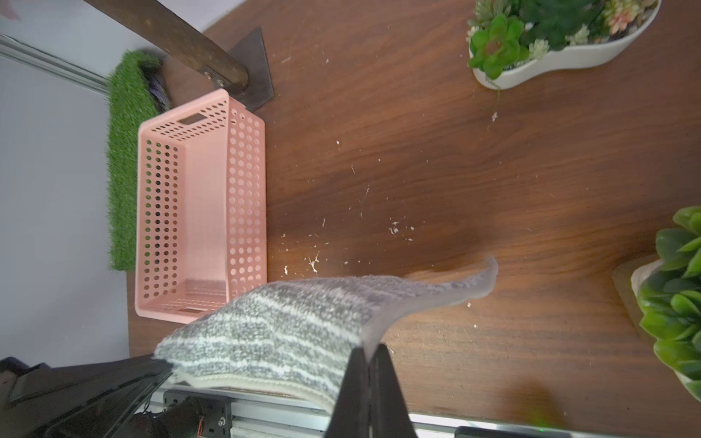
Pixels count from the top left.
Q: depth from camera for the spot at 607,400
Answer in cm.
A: 24.4 centimeters
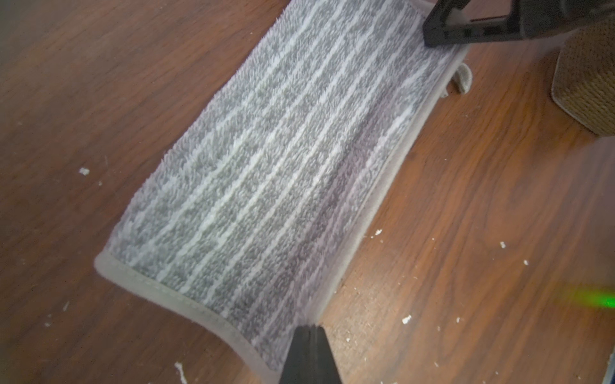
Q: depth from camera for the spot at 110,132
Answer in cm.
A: 13.9 centimeters
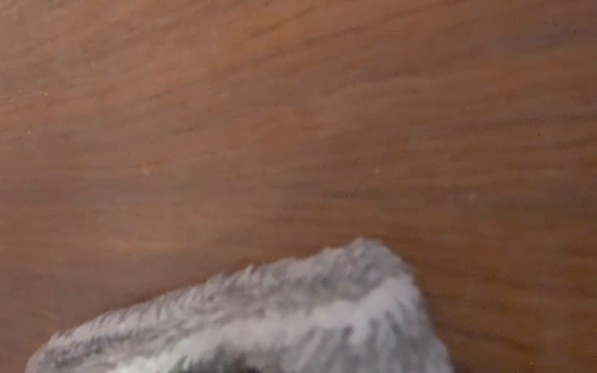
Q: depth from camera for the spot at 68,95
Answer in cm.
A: 12.8 centimeters
